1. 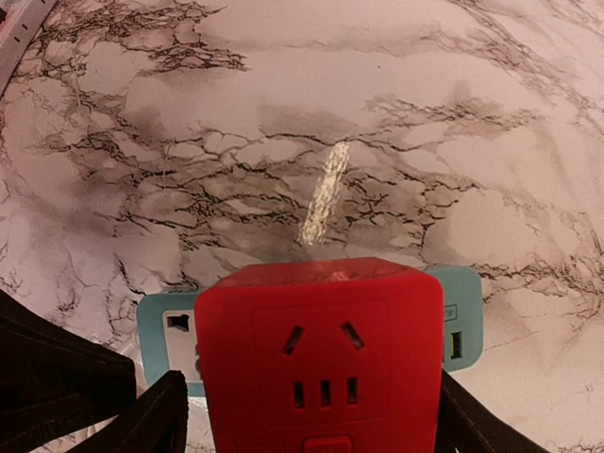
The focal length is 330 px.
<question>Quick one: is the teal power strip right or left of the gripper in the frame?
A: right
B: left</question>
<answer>A: right</answer>
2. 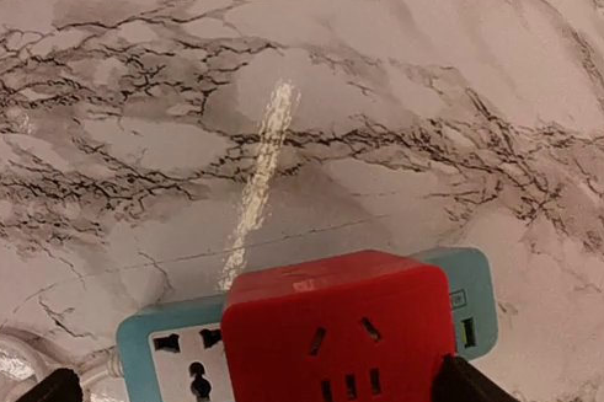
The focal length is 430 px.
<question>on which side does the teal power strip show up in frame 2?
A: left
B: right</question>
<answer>A: left</answer>
